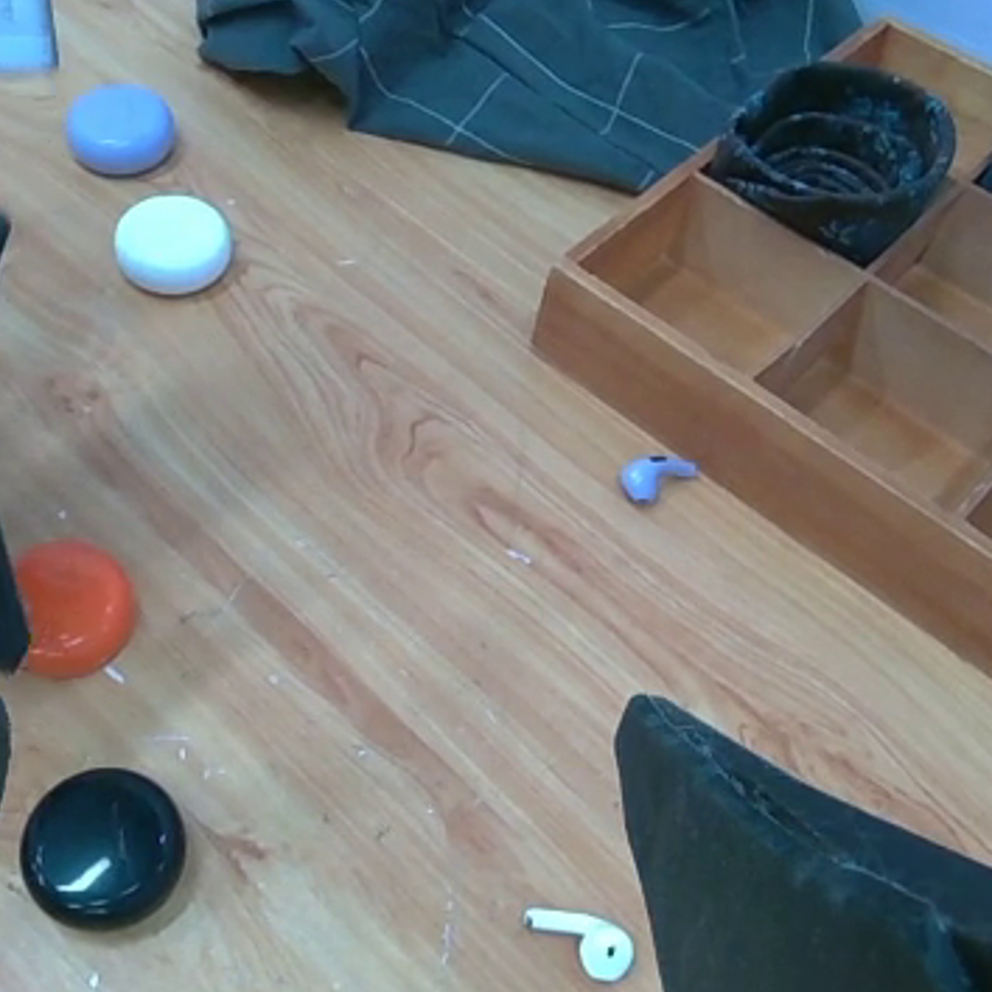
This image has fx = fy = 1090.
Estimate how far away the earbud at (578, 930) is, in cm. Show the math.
Real size ≈ 2.8 cm
Edges: (550, 908), (626, 969)
Apparent size = √((626 - 550)² + (969 - 908)²) = 97 px
Distance from the camera = focal length × real size / apparent size = 1090 × 2.8 / 97 = 31.5 cm
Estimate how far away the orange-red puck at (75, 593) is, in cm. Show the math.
Real size ≈ 4.7 cm
Edges: (71, 543), (83, 677)
Apparent size = √((83 - 71)² + (677 - 543)²) = 135 px
Distance from the camera = focal length × real size / apparent size = 1090 × 4.7 / 135 = 37.9 cm
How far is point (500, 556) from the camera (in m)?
0.405
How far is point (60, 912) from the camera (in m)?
0.313
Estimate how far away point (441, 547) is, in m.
0.406
